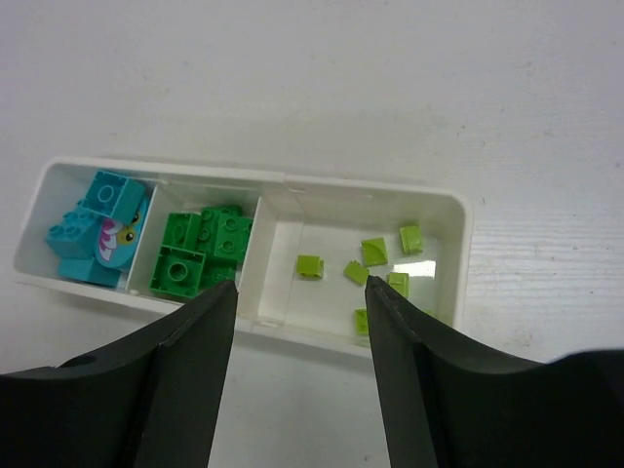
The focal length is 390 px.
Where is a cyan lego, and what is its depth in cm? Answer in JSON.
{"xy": [113, 197], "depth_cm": 27.4}
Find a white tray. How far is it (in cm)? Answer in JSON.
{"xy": [322, 216], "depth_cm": 28.3}
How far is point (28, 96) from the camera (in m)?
0.412
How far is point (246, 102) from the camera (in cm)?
33.8
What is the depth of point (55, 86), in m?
0.406
